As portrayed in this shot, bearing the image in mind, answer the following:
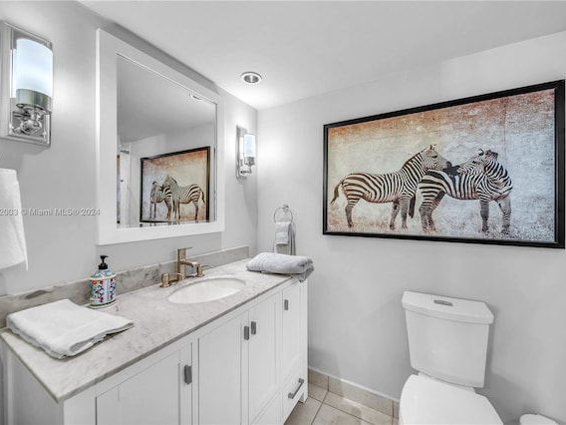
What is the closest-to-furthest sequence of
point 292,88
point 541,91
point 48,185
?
point 48,185 < point 541,91 < point 292,88

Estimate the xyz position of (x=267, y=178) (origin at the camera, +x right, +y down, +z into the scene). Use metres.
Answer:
(-0.12, -0.28, 2.26)

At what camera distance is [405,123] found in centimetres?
168

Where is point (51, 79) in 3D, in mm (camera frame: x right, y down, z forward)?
(-874, -503, 1060)

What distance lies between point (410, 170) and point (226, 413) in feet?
5.21

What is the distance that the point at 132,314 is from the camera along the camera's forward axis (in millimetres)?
1131

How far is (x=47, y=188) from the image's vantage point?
44.6 inches

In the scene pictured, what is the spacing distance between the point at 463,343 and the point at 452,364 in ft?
0.42

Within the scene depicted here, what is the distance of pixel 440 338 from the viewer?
1.43 meters

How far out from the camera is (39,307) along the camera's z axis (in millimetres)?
1050

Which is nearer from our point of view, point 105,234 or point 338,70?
point 105,234

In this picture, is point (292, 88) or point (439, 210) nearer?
point (439, 210)

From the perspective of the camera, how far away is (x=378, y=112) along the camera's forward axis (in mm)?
1795

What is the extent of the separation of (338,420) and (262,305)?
39.3 inches

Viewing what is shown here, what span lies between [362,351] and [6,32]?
2.39 m

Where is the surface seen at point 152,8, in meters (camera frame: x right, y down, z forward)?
(-0.58, -0.91, 1.24)

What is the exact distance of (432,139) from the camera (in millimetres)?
1593

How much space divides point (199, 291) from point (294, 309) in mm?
586

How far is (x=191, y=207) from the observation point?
5.71ft

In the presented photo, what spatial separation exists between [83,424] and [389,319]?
159cm

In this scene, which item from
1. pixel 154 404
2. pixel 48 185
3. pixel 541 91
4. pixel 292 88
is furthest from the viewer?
pixel 292 88

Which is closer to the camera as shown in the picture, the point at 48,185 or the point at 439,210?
the point at 48,185

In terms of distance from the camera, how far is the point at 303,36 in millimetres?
1392
